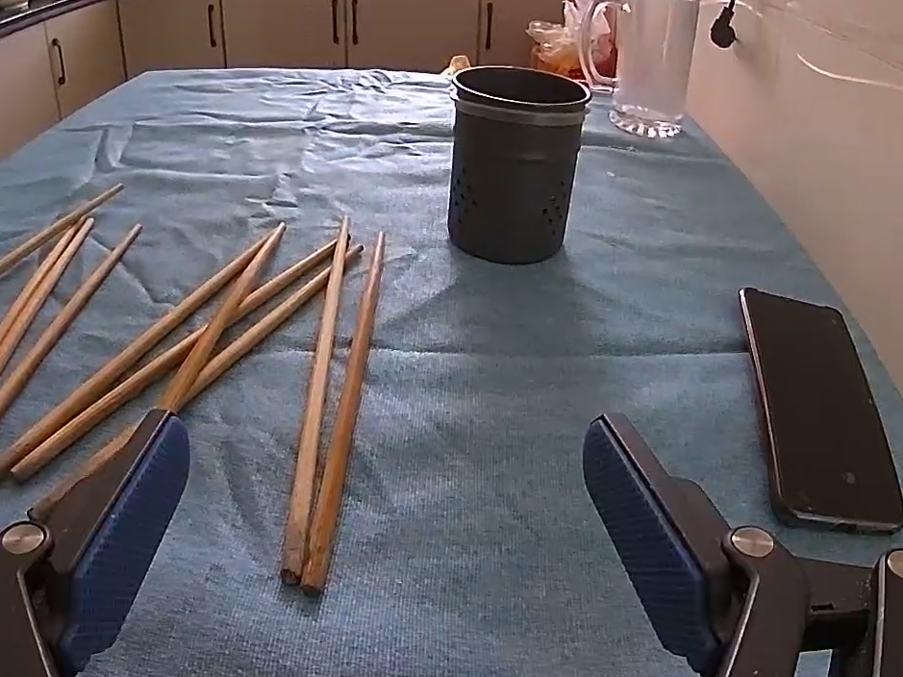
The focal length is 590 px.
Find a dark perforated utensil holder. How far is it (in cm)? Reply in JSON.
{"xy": [517, 166], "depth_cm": 31.4}
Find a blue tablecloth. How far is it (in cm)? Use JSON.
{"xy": [493, 652], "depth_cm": 15.3}
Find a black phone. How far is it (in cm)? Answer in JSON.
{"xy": [825, 412], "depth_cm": 21.9}
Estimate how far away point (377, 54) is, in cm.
158.5
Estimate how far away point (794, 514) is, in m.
0.178
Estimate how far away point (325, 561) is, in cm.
18.1
